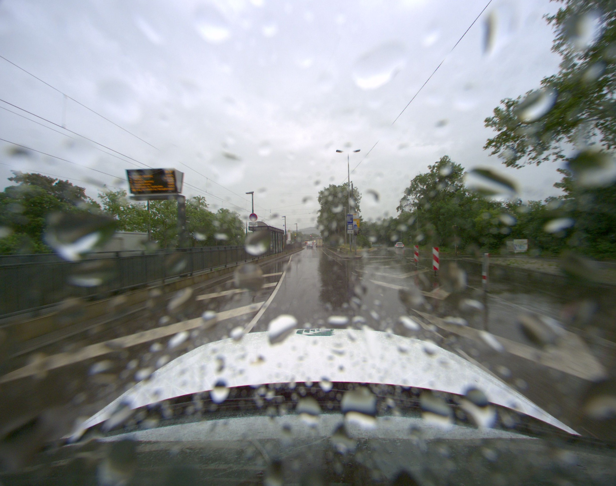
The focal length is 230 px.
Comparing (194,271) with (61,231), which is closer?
(194,271)

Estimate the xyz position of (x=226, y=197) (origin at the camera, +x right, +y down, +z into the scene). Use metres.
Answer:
(-5.71, -2.90, 15.31)

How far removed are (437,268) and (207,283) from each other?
30.7ft

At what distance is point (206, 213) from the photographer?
56.0m

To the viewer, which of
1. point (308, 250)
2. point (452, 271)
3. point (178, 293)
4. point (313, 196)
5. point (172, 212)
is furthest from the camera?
point (308, 250)

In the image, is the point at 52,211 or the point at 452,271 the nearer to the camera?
the point at 452,271

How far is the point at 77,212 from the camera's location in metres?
31.0

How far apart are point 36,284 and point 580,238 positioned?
2713 centimetres

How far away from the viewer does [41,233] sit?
2761cm

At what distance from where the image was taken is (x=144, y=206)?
37.9m

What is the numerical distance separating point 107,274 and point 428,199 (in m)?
36.3

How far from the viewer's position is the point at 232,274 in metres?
10.3

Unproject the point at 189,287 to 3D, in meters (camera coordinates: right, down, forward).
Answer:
(-3.89, 1.42, 7.29)

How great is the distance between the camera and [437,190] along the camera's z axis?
3039cm

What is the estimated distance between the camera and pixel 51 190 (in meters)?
32.6

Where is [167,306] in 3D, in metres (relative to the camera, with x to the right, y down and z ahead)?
(-3.60, 1.58, 5.72)

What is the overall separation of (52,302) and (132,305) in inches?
58.0

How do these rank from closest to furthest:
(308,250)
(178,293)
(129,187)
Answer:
(178,293) → (129,187) → (308,250)

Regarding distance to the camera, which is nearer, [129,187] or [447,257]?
[129,187]

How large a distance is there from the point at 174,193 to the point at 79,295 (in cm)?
437

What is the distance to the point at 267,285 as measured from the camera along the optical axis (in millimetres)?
8453

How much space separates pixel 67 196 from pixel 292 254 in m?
34.8

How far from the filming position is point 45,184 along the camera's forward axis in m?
32.5
